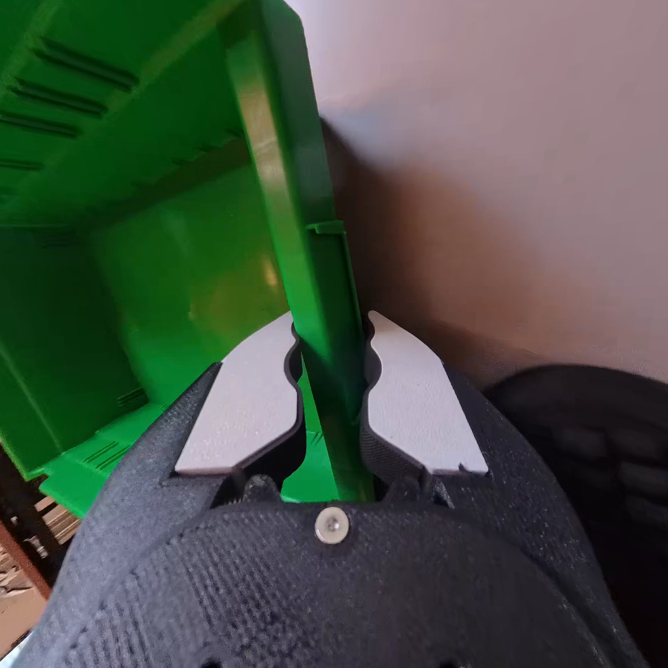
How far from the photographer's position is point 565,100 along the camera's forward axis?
0.090 meters

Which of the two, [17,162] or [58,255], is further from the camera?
[58,255]

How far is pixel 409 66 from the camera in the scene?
0.105 meters

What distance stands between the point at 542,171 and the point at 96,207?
27.0cm

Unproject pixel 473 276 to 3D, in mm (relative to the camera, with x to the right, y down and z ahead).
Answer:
(60, -25, 120)

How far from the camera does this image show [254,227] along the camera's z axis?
153 mm

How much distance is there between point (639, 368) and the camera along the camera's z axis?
10.5cm

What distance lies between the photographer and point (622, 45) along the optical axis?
0.081 metres

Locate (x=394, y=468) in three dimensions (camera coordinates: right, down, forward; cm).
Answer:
(1.5, 3.3, 6.9)

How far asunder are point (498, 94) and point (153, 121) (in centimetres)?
13.4

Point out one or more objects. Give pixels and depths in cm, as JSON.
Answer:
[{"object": "green bin", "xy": [144, 216], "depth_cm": 19.4}, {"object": "pale wall", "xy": [506, 144], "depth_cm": 10.0}]

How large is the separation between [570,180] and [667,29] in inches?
1.48

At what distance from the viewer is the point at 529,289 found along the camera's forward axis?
0.112m

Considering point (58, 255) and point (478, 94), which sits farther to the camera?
point (58, 255)

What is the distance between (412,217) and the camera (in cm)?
12.3

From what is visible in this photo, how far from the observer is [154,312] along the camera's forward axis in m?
0.232

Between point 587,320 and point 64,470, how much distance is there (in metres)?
0.350

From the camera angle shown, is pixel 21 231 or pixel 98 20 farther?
pixel 21 231
